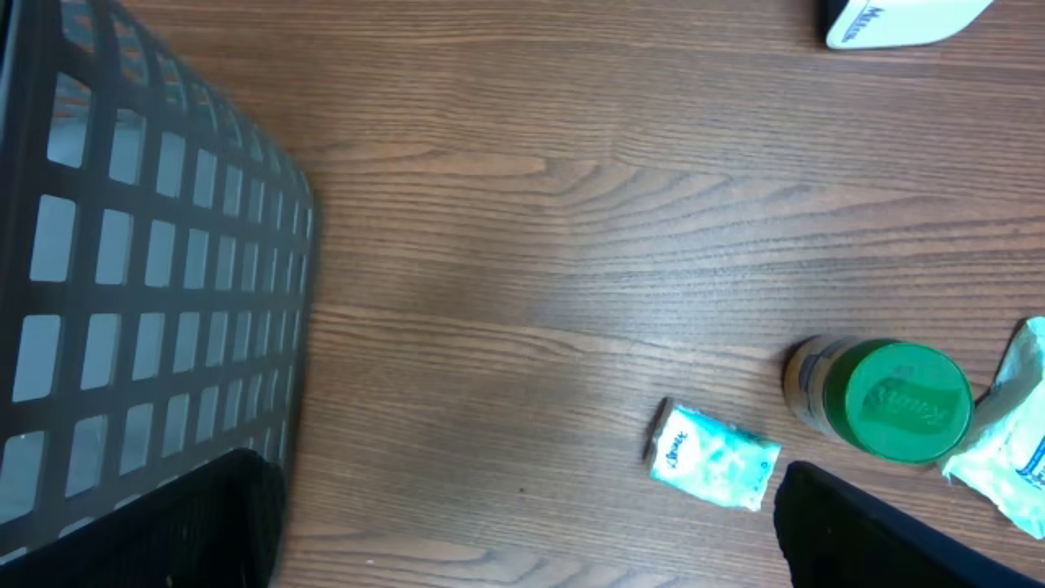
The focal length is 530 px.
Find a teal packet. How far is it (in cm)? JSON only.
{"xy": [712, 459], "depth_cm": 34.3}
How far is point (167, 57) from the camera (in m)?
0.211
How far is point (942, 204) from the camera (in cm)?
36.3
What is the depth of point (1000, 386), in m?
0.351
